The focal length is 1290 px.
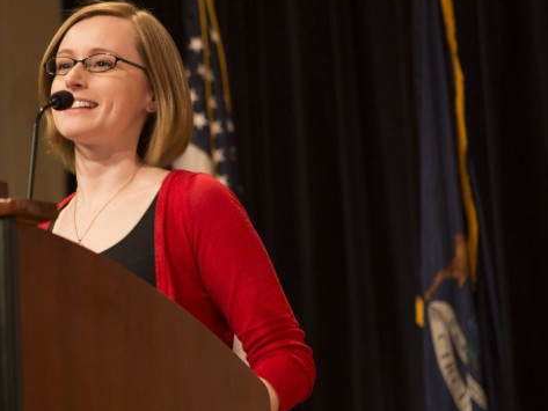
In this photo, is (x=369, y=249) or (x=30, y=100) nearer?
(x=369, y=249)

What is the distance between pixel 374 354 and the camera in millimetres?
4412

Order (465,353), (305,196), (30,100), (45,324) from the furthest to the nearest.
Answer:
1. (30,100)
2. (305,196)
3. (465,353)
4. (45,324)

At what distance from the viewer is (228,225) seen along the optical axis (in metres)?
1.86

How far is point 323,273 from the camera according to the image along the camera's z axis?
15.2ft

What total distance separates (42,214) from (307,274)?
3.51 meters

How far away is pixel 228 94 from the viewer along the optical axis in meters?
5.02

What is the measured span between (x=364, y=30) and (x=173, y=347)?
11.2 feet

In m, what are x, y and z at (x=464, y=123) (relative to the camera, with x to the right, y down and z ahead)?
(0.59, -0.26, 4.10)

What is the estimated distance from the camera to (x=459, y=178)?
161 inches

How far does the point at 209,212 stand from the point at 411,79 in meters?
2.65

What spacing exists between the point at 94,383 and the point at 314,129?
353 cm

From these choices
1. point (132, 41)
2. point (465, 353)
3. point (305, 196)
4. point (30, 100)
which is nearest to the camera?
point (132, 41)

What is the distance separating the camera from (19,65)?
18.1 feet

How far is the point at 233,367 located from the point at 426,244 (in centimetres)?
261

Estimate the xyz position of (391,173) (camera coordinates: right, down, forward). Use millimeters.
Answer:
(401, -113, 4482)

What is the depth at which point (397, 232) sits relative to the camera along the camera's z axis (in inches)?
174

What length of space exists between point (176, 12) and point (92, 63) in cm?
335

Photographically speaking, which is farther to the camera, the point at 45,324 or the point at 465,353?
the point at 465,353

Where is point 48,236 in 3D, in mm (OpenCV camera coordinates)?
(-208, 29, 1180)

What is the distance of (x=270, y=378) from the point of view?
171cm

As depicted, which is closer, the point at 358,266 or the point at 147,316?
the point at 147,316

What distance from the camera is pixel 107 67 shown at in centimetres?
202
